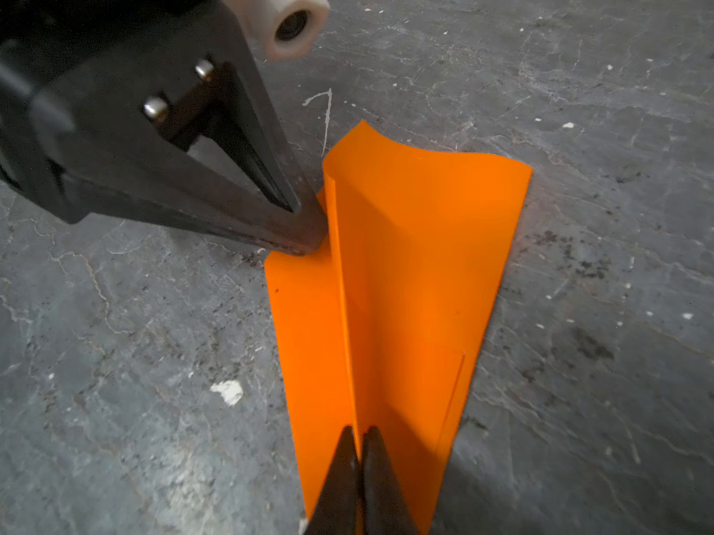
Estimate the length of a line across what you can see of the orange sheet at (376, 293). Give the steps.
Actual size ≈ 15.5 cm
Edges: (319, 492), (418, 149)
Size in the image = √((418 - 319)² + (492 - 149)²) = 357 px
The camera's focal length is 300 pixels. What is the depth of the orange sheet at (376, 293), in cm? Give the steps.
Distance from the camera = focal length · actual size / size in the image = 300 · 15.5 / 357 = 13.0 cm
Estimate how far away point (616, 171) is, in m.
0.151
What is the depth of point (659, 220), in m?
0.135
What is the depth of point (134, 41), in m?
0.075
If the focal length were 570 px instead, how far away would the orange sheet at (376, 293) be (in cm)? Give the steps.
Distance from the camera = focal length · actual size / size in the image = 570 · 15.5 / 357 = 24.7 cm
